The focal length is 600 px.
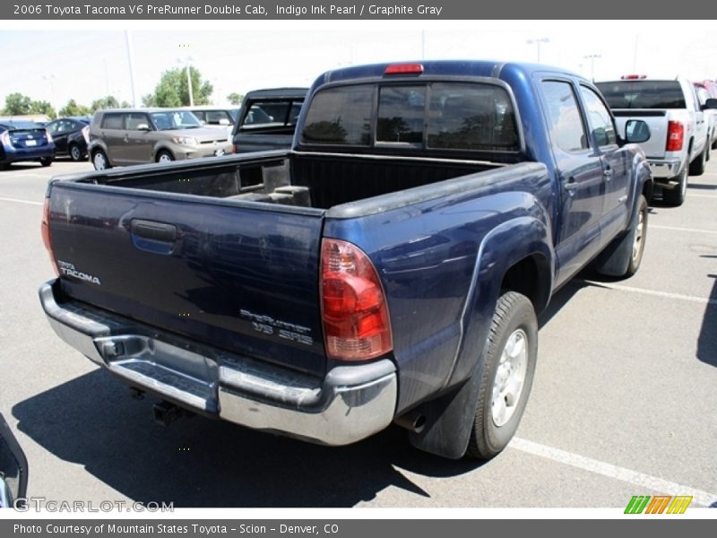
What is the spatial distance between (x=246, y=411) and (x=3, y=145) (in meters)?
21.6

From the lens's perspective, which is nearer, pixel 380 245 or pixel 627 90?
pixel 380 245

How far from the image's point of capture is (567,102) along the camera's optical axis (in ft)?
14.0

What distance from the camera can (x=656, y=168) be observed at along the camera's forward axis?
8.99 meters

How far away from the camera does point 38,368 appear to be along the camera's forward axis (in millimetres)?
4445

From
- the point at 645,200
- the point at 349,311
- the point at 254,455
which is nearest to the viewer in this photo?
the point at 349,311

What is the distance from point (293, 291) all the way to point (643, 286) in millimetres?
4898

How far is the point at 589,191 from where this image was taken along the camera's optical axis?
4.28 m

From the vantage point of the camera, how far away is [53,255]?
329 cm

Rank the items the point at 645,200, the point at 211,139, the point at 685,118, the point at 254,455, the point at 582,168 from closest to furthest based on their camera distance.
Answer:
the point at 254,455 < the point at 582,168 < the point at 645,200 < the point at 685,118 < the point at 211,139

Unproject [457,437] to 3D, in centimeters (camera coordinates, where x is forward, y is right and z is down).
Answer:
(288, 48, 81)

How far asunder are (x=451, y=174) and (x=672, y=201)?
306 inches

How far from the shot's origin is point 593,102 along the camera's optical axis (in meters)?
4.90

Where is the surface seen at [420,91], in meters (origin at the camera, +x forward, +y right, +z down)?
(4.04, 0.42, -1.20)

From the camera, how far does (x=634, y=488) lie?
117 inches

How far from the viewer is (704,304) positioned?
18.0ft

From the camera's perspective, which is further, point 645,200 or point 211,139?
point 211,139

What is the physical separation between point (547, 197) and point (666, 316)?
8.05 feet

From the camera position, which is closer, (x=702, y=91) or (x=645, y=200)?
(x=645, y=200)

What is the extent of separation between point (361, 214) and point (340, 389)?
65 cm

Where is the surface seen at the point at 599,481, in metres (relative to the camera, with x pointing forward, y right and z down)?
(3.03, 1.22, 1.08)

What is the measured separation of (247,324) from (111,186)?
1.18m

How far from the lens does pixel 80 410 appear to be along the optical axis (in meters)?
3.83
